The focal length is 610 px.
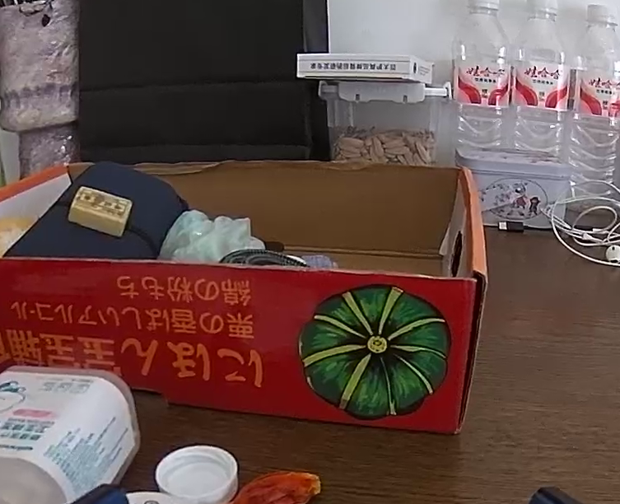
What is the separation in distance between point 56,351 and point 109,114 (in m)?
0.415

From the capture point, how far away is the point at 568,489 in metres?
0.208

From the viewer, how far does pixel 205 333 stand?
0.250 metres

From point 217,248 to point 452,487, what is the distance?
0.585ft

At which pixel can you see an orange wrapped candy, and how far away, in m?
[277, 492], 0.201 m

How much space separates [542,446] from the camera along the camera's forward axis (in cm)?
23.5

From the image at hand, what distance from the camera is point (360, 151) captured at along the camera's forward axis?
573 mm

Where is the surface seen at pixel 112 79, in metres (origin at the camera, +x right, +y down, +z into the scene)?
(-0.209, -0.189, 0.615)

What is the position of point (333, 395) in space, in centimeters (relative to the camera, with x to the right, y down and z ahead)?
(0.9, 5.9, 24.8)

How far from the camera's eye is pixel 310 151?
0.603m

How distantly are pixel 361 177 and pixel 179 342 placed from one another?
0.761ft

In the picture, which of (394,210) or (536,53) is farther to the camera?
(536,53)

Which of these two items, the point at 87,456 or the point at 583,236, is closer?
the point at 87,456

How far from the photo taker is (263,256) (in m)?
0.324

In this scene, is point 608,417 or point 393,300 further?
point 608,417

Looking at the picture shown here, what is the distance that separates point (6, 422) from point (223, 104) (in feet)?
1.507

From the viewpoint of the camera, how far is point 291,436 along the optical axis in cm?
24.7

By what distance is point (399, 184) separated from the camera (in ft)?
1.450
